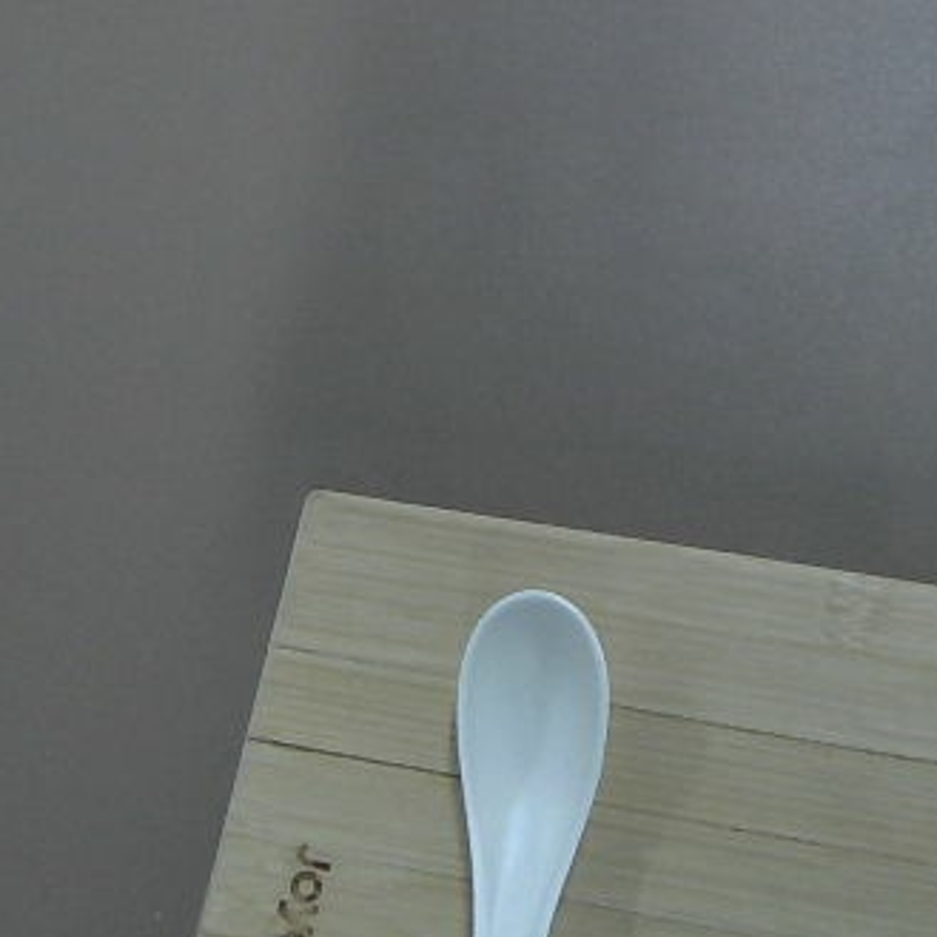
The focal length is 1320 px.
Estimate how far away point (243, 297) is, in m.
0.383
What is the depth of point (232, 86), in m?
0.407
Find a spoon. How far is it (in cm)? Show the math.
Location: (536, 676)
Endpoints: (465, 796), (593, 796)
Size in pixels = 593 - 465 = 128 px
Physical size ≈ 3.0 cm
Depth = focal length × physical size / size in pixels = 1320 × 3.0 / 128 = 30.9 cm
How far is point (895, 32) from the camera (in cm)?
39.8
